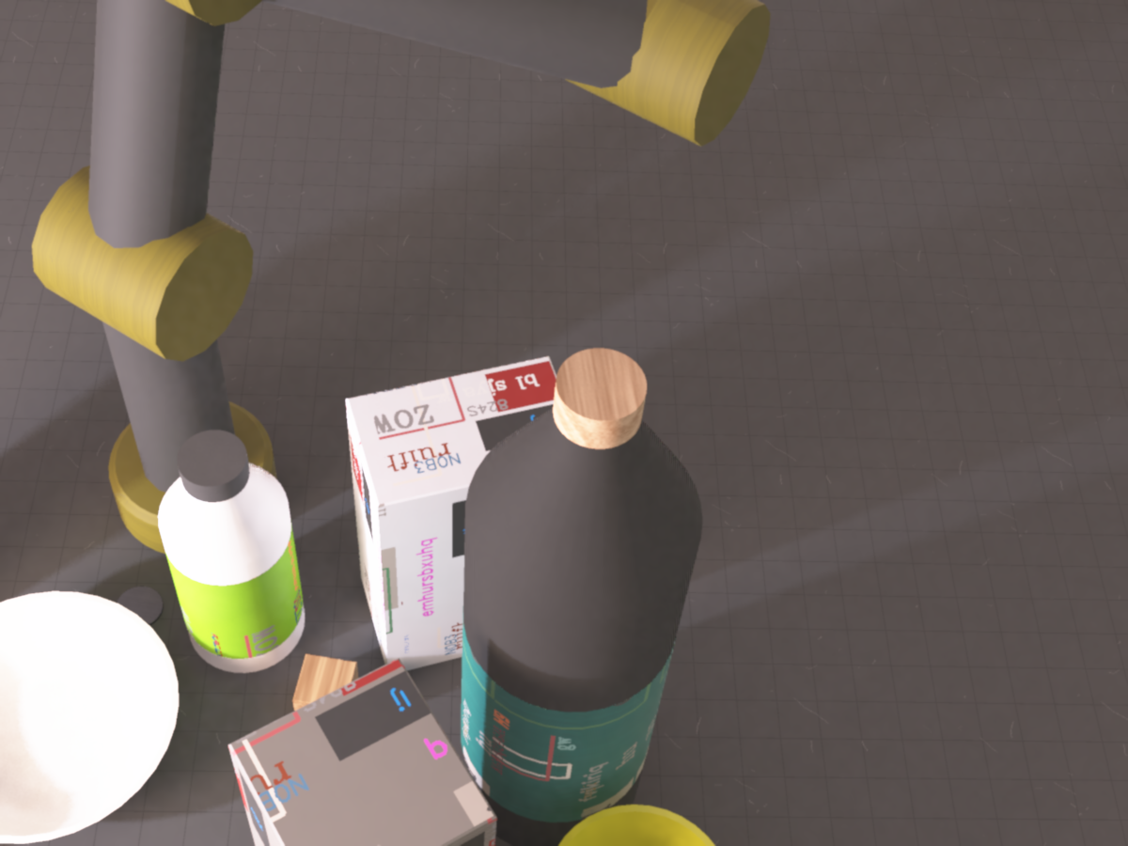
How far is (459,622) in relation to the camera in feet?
2.52

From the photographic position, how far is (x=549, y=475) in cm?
53.5

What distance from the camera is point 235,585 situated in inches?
28.23

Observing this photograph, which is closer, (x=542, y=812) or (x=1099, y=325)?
(x=542, y=812)

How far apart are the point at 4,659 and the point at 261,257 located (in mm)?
294

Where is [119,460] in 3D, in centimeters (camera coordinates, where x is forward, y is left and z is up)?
(81.5, 23.1, -1.9)

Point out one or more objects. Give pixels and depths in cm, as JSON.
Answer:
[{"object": "coin", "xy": [143, 603], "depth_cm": 80.4}]

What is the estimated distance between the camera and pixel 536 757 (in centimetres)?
65.5

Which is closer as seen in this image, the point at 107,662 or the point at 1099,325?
the point at 107,662

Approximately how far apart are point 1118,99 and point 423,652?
63.6cm

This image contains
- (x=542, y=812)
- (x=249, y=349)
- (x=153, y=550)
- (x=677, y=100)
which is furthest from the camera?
(x=249, y=349)

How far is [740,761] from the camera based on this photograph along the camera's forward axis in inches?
30.54

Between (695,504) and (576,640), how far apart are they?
0.217 feet

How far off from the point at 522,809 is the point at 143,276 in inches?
11.29

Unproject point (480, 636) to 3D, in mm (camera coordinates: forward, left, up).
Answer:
(607, 32, -83)

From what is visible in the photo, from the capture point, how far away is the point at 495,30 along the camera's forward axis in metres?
0.63

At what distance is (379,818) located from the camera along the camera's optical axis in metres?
0.55

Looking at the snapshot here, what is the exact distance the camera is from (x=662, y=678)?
2.108 ft
